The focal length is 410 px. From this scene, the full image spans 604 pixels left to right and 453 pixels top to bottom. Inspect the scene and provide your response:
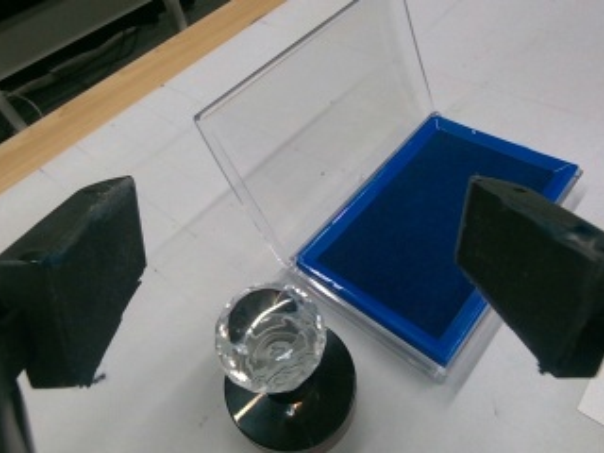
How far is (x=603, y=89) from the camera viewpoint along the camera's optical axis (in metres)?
0.28

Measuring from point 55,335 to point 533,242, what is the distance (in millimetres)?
88

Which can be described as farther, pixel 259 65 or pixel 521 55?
pixel 259 65

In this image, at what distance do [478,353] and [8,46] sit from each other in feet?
5.53

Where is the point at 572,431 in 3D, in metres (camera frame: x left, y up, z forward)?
(-0.103, -0.078, 0.161)

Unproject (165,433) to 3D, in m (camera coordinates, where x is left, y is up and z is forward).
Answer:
(0.060, -0.090, 0.175)

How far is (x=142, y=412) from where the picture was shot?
0.595 feet

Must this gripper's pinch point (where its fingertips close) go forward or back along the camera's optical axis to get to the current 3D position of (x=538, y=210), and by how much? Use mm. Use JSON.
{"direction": "back", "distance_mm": 25}

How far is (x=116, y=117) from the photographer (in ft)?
1.07

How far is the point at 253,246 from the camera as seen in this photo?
0.23 meters

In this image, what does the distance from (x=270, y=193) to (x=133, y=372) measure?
0.363 ft

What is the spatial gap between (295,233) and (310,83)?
79 mm

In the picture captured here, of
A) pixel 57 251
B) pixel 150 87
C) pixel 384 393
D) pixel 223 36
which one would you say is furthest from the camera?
pixel 223 36

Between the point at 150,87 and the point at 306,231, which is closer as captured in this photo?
the point at 306,231

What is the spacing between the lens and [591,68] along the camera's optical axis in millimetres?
291

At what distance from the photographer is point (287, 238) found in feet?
0.73

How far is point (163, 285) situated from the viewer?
22.2 centimetres

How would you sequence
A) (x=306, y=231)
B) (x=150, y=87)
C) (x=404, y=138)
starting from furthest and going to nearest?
(x=150, y=87) > (x=404, y=138) > (x=306, y=231)

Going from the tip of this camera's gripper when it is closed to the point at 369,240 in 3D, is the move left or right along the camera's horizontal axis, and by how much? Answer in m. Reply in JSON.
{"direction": "right", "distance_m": 0.034}

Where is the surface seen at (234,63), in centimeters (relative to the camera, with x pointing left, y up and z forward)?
(5.9, 14.2, 35.4)

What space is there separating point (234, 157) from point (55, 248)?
120mm

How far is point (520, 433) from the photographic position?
0.16 meters

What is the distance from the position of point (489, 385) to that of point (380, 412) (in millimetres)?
47

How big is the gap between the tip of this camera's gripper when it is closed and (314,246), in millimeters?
102

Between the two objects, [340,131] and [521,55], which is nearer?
[340,131]

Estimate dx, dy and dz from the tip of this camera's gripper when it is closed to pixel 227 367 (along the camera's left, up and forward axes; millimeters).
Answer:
(21, -47, 14)

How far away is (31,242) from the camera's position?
68mm
